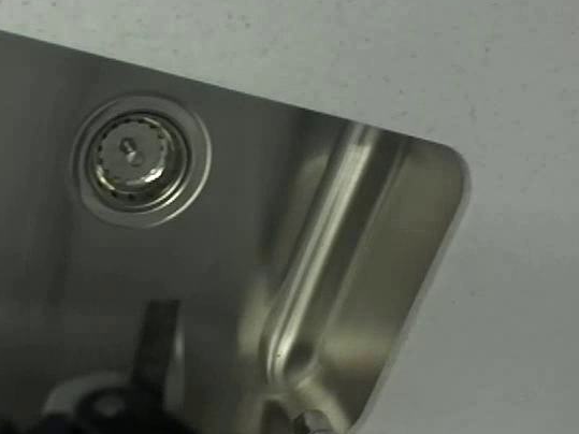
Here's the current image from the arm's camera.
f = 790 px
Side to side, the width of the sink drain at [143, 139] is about 107 mm.
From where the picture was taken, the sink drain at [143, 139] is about 638 mm away.
